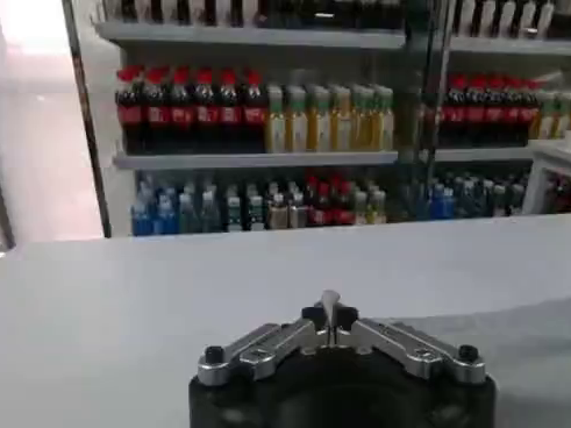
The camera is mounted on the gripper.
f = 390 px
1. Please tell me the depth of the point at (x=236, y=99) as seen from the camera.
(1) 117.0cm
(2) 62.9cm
1
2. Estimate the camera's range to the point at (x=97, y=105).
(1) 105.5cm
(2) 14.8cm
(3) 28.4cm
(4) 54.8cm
1
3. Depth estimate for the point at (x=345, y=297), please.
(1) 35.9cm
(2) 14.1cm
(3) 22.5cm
1
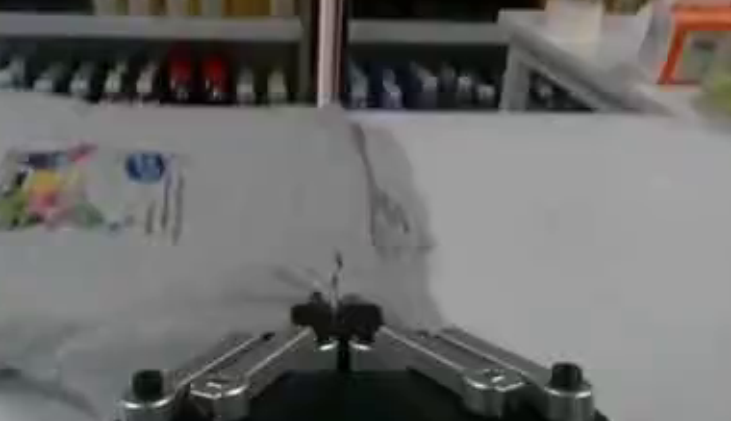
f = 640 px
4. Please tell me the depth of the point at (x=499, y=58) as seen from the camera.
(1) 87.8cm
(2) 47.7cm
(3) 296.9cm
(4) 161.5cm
4
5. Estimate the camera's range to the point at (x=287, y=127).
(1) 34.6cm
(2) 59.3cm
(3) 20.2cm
2
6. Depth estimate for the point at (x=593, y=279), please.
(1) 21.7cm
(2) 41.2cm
2
